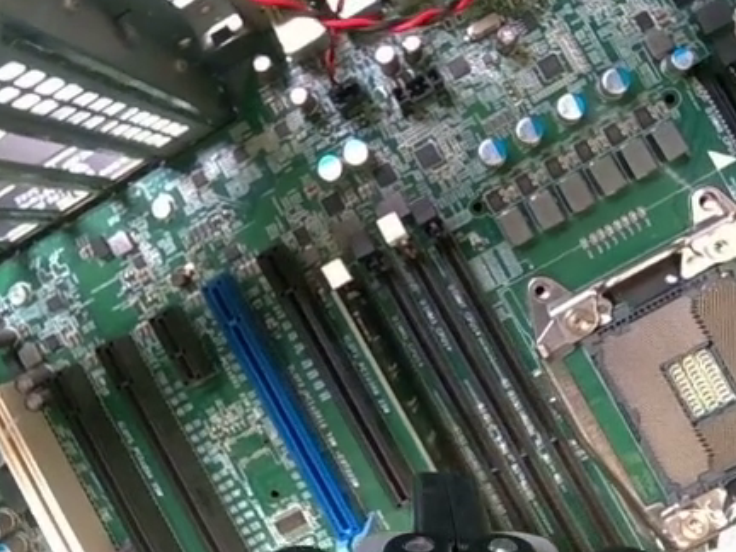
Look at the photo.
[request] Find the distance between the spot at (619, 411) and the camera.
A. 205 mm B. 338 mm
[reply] A.
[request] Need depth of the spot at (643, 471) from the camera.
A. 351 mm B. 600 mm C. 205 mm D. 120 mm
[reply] C.
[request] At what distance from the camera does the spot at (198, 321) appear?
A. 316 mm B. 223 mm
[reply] B.
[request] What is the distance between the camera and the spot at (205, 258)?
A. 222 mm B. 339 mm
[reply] A.
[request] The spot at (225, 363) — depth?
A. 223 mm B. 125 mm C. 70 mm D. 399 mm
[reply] A.
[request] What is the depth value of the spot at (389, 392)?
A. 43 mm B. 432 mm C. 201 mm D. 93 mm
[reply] C.
